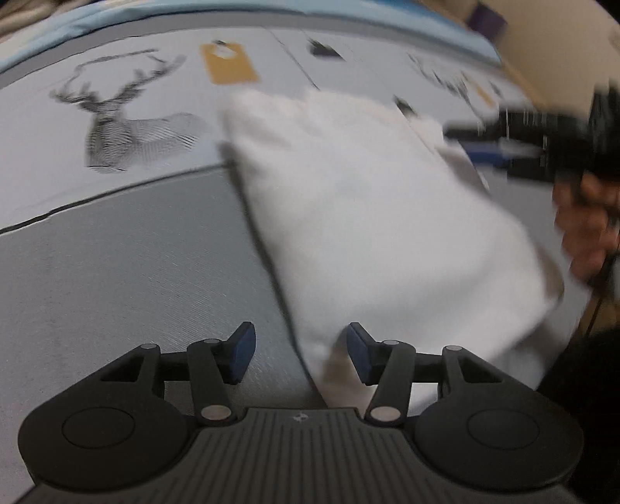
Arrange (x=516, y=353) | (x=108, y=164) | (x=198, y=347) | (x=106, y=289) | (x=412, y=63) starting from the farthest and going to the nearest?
(x=412, y=63), (x=516, y=353), (x=108, y=164), (x=106, y=289), (x=198, y=347)

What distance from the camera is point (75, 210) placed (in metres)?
0.188

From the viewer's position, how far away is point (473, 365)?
80 millimetres

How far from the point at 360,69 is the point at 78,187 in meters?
0.433

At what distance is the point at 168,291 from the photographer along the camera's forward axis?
0.189m

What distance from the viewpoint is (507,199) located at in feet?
1.184

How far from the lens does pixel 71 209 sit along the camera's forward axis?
0.614ft

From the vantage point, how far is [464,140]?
0.236 meters

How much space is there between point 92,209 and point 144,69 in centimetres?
22.7

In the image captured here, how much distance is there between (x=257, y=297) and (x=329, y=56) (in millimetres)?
415

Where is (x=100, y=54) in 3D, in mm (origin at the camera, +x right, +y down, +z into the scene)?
(-310, -316, 272)

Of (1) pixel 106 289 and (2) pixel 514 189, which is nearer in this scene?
(1) pixel 106 289

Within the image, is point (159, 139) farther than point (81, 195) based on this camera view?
Yes

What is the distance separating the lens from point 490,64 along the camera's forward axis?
77.6 centimetres

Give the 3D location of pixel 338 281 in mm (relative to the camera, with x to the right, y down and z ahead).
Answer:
(22, 13, 180)

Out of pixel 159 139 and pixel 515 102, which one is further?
pixel 515 102

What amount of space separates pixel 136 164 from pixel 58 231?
9.4 centimetres

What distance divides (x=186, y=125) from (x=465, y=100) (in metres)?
0.553

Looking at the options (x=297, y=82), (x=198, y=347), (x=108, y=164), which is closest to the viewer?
(x=198, y=347)

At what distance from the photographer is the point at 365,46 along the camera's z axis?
1.478 ft

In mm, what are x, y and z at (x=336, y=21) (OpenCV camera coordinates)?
(76, -540, 484)

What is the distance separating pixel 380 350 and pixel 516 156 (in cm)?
27.9

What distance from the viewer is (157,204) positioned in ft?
0.694
